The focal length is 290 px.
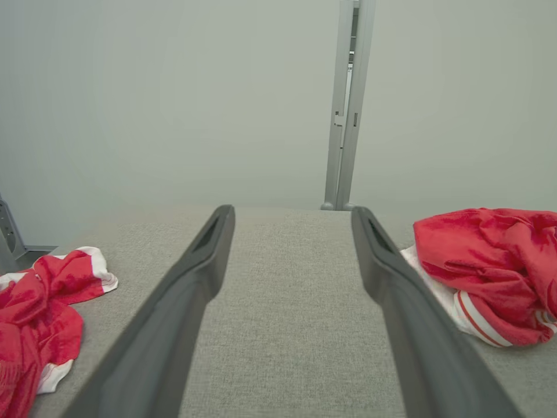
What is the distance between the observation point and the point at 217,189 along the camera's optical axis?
0.832 metres

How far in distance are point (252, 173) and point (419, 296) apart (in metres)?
0.757

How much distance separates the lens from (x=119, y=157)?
794mm

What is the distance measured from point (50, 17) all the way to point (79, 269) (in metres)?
0.702

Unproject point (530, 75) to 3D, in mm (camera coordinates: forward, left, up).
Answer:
(671, -639, 337)

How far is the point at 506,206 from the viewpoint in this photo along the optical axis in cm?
82.8

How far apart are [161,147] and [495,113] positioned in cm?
89.9

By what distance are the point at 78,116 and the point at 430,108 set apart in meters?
0.934

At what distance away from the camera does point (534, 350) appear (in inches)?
9.64

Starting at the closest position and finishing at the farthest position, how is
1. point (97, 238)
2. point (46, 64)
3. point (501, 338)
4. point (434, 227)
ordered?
point (501, 338) < point (434, 227) < point (97, 238) < point (46, 64)

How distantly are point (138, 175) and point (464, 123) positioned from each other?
91.2 centimetres

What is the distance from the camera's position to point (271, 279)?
13.03 inches

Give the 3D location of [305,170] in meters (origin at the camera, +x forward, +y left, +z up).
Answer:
(0.801, -0.077, 0.110)

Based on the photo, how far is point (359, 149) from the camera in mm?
770

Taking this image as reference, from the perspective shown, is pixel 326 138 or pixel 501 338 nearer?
pixel 501 338

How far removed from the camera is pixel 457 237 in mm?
311

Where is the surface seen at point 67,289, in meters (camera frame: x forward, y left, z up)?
(0.310, 0.230, -0.089)

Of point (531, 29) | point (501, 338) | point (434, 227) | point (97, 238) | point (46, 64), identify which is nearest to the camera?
point (501, 338)

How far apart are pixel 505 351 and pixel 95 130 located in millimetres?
936

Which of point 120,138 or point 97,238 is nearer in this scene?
point 97,238

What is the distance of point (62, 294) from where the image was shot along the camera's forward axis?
31.0 centimetres

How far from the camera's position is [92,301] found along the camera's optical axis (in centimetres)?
30.6

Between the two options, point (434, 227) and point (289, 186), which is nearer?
point (434, 227)
